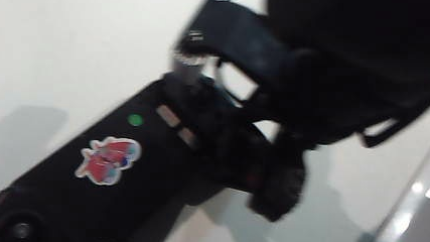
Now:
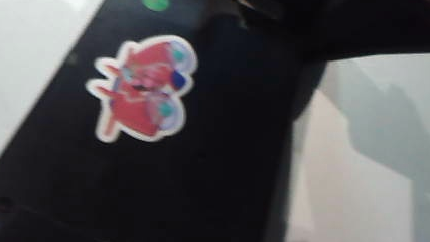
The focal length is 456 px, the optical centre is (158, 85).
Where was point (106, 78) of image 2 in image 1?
[92, 149]
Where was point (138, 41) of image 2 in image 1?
[116, 137]
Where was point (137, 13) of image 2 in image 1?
[123, 123]
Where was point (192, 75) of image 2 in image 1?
[133, 162]
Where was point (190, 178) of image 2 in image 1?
[105, 206]
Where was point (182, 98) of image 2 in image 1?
[122, 171]
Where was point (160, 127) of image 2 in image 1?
[104, 180]
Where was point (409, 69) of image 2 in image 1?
hidden
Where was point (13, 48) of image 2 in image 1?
[65, 119]
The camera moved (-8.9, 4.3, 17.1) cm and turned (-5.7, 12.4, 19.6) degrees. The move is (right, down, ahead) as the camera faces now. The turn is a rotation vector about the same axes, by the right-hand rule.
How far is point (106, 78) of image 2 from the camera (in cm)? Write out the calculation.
In image 1: (92, 149)
Lens distortion: small
Corrected for the turn = (92, 149) rotated by (5.7, -12.4, -19.6) degrees = (9, 142)
Parallax in x = 9 − 106 = -97 px
Pixels from centre = 9 − 158 = -149 px
Depth = (focal length × move right − pixels from centre × move ahead) ÷ parallax = (456 × (-8.9) − (-149) × 17.1) ÷ (-97) = (-4058.4 − (-2547.9)) ÷ (-97) = -1510.5 ÷ (-97) = 15.6 cm
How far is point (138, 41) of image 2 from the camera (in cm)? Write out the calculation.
In image 1: (116, 137)
Lens distortion: small
Corrected for the turn = (116, 137) rotated by (5.7, -12.4, -19.6) degrees = (29, 122)
Parallax in x = 29 − 138 = -109 px
Pixels from centre = 29 − 158 = -129 px
Depth = (focal length × move right − pixels from centre × move ahead) ÷ parallax = (456 × (-8.9) − (-129) × 17.1) ÷ (-109) = (-4058.4 − (-2205.9)) ÷ (-109) = -1852.5 ÷ (-109) = 17.0 cm
